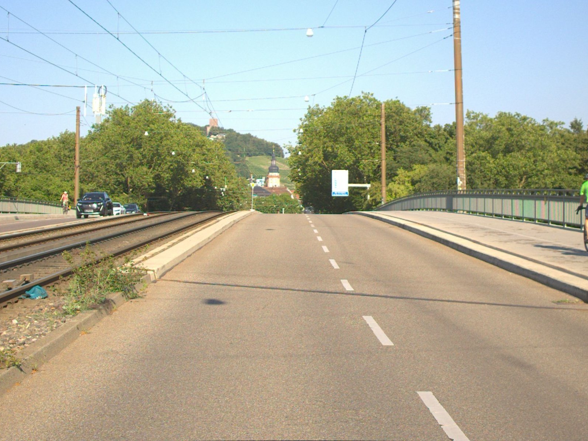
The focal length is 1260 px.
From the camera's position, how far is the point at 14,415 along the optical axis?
877 cm

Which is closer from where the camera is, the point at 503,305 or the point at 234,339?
the point at 234,339

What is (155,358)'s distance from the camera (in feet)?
38.5

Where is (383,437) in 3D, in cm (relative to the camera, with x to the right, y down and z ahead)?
(58, 139, 812)

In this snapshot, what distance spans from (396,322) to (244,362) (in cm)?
398

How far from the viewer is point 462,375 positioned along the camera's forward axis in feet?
35.6

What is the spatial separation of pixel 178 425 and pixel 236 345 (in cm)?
446

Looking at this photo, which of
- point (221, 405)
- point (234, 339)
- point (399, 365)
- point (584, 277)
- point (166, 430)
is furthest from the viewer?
point (584, 277)

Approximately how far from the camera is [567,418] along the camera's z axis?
893 centimetres

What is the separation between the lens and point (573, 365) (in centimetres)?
1173

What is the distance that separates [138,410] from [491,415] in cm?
254

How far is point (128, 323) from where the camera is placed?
580 inches

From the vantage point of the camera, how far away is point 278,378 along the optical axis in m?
10.7

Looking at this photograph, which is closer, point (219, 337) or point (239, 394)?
point (239, 394)

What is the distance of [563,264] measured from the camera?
23064mm

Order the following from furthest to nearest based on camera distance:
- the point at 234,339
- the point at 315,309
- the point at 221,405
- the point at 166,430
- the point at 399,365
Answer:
the point at 315,309 → the point at 234,339 → the point at 399,365 → the point at 221,405 → the point at 166,430

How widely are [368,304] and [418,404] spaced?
819 centimetres

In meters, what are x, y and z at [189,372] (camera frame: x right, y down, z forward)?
(-0.91, 1.31, 10.94)

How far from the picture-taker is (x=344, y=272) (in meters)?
23.6

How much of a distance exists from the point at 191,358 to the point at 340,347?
1.67 m

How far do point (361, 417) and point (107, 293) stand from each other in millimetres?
7267

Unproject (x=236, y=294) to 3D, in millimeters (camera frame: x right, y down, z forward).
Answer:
(-861, 1102, 18906)

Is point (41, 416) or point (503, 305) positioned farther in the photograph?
point (503, 305)
